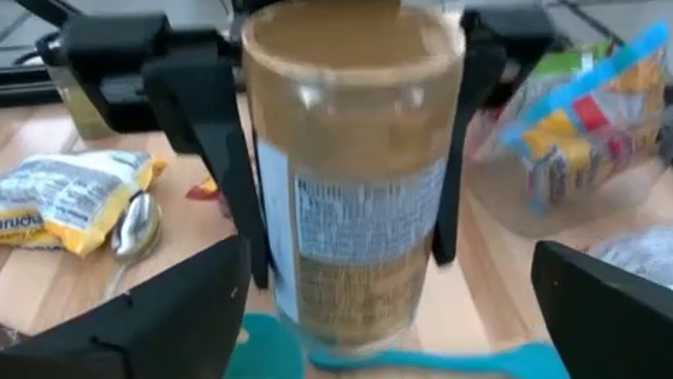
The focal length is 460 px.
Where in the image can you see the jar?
(350, 171)

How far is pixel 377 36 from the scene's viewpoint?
0.124m

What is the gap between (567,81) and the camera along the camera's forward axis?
0.314 meters

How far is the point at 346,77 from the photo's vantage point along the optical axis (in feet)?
0.323

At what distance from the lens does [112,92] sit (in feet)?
0.560

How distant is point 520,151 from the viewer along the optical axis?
32.1 cm

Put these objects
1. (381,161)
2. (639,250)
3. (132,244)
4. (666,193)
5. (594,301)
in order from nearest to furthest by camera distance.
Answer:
(594,301), (381,161), (639,250), (132,244), (666,193)

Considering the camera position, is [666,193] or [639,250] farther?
[666,193]

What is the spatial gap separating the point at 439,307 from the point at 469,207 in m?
0.106

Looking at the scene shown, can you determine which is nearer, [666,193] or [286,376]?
[286,376]

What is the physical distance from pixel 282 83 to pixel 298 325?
3.75 inches

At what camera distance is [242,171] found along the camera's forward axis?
159 millimetres

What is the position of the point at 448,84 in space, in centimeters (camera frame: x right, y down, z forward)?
(2.7, -2.5, 11.0)

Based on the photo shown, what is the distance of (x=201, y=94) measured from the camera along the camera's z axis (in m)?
0.157

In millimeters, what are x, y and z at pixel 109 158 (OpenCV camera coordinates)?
(-193, -27, 397)

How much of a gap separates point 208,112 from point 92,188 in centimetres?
25.8

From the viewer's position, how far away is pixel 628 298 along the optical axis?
0.240 feet

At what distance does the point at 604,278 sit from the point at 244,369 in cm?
24.1
